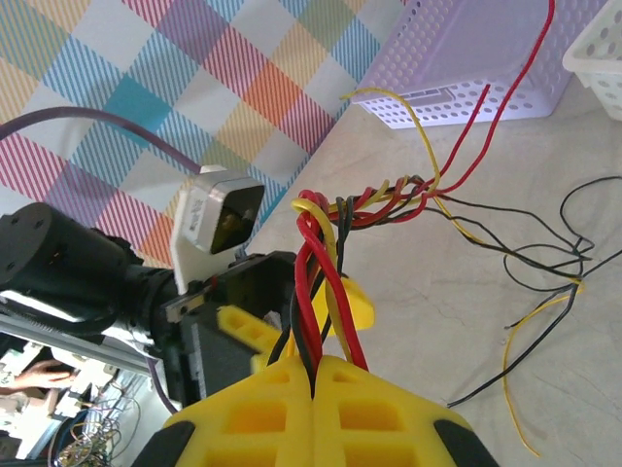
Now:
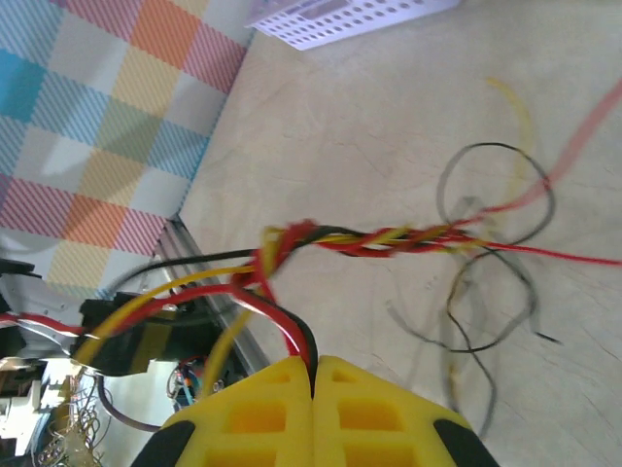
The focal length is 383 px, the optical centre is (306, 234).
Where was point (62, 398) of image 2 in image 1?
[78, 408]
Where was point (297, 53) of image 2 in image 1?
[389, 130]
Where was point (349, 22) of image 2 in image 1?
[446, 114]
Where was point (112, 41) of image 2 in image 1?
[229, 95]
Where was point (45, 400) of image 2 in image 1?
[60, 406]
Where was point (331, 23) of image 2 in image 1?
[430, 112]
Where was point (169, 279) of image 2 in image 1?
hidden
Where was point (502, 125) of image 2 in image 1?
[583, 216]
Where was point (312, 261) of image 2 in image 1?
[384, 307]
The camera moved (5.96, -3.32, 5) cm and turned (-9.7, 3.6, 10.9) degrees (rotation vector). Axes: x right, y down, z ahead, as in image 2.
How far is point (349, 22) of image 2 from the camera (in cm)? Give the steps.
Match in image 1: (446, 114)
Lens distortion: small
Corrected for the turn = (446, 114) rotated by (9.7, -3.6, -10.9) degrees = (396, 17)
Disparity in x = 396 - 349 = 47 px
Pixels from centre = 396 - 306 = 90 px
Depth = (focal length * move right - pixels from centre * move ahead) / disparity = (383 * 5.96 - 90 * 5) / 47 = (2282.68 - 450) / 47 = 1832.68 / 47 = 39.0 cm
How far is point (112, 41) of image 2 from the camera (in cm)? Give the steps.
Match in image 1: (229, 95)
Lens distortion: small
Corrected for the turn = (229, 95) rotated by (9.7, -3.6, -10.9) degrees = (163, 35)
Disparity in x = 163 - 112 = 51 px
Pixels from centre = 163 - 306 = -143 px
Depth = (focal length * move right - pixels from centre * move ahead) / disparity = (383 * 5.96 - (-143) * 5) / 51 = (2282.68 - (-715)) / 51 = 2997.68 / 51 = 58.8 cm
